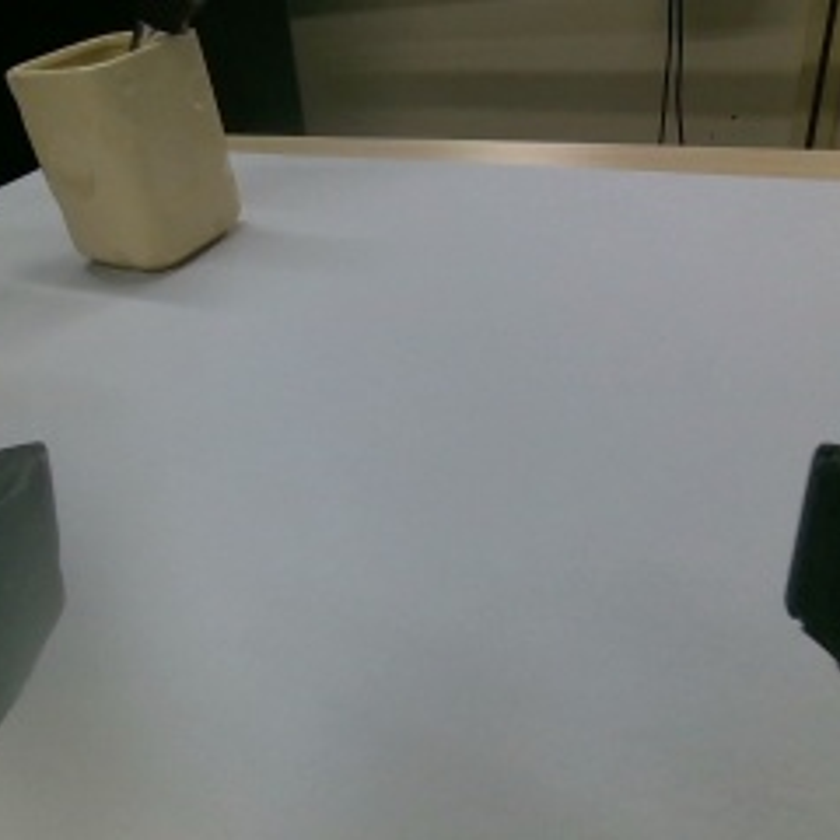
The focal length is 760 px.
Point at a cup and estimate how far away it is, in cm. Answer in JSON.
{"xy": [131, 148], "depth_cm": 37.6}
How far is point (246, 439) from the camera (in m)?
0.278
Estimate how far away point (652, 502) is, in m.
0.217
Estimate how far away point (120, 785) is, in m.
0.176
